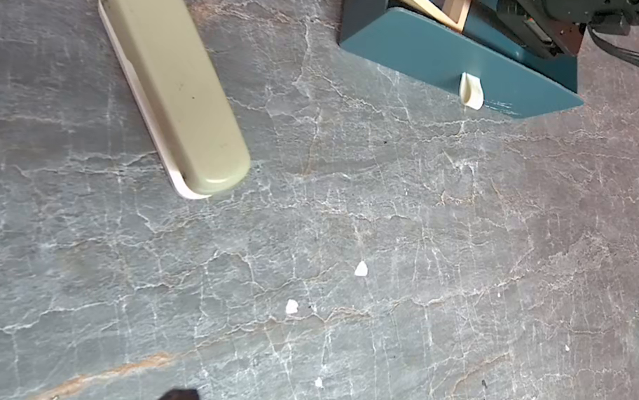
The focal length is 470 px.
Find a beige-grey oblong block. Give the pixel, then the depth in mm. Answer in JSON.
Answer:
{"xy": [172, 78], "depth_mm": 225}

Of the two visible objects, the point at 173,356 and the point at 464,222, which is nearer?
the point at 173,356

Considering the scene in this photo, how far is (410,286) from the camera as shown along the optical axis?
0.322 meters

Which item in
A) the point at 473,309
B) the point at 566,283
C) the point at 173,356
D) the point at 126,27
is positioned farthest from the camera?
the point at 566,283

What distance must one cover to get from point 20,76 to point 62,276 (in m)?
0.084

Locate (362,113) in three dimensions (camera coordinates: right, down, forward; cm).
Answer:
(3.1, -5.5, 31.6)

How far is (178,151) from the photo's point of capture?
22.7cm

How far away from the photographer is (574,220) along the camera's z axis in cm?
41.0

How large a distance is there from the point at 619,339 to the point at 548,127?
8.19 inches

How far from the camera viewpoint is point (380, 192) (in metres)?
0.318

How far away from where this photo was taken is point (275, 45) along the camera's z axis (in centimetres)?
29.1

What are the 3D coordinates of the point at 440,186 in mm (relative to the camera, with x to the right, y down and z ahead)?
(90, -10, 340)

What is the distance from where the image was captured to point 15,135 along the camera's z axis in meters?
0.237

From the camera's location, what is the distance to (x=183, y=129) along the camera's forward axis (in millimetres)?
226

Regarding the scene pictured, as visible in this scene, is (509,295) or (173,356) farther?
(509,295)

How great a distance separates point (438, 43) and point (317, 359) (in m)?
0.190

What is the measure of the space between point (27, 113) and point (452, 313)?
10.48 inches

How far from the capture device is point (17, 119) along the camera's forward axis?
0.238 m
